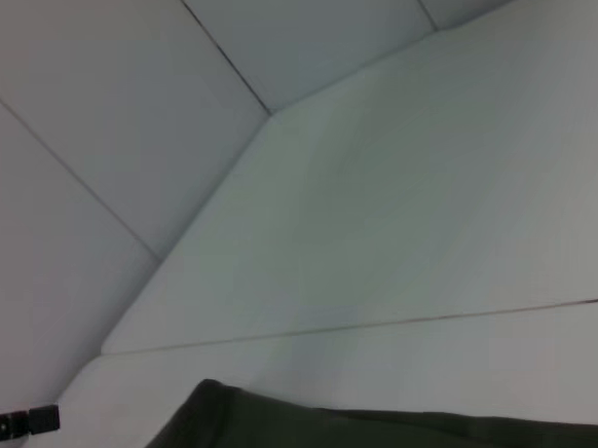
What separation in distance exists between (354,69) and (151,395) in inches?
25.00

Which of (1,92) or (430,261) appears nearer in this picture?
(430,261)

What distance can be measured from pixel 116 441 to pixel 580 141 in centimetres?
53.8

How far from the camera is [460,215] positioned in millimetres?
557

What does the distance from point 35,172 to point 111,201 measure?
0.395 feet

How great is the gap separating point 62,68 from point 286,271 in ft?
1.702

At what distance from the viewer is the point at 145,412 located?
0.666 m

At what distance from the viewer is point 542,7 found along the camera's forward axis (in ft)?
2.579

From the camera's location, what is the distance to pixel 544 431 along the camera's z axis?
0.349 metres

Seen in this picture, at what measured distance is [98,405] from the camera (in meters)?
0.757

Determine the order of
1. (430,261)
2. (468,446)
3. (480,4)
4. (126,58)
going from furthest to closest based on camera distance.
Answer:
1. (126,58)
2. (480,4)
3. (430,261)
4. (468,446)

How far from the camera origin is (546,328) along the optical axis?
15.87 inches

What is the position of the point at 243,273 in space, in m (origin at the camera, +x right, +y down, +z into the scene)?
(-0.069, 0.062, 0.767)

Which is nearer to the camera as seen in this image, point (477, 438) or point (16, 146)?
point (477, 438)

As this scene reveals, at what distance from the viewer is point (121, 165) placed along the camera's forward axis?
3.282 feet

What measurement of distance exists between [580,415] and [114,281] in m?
0.760

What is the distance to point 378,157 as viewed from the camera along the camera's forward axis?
0.761 metres

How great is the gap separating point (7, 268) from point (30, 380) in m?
0.156

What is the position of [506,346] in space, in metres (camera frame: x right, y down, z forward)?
(0.136, 0.081, 0.412)

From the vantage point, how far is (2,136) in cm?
88.3

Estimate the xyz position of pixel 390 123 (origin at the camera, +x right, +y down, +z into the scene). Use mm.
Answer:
(120, -131, 814)

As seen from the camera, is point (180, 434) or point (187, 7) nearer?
point (180, 434)

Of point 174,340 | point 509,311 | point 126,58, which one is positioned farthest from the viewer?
point 126,58
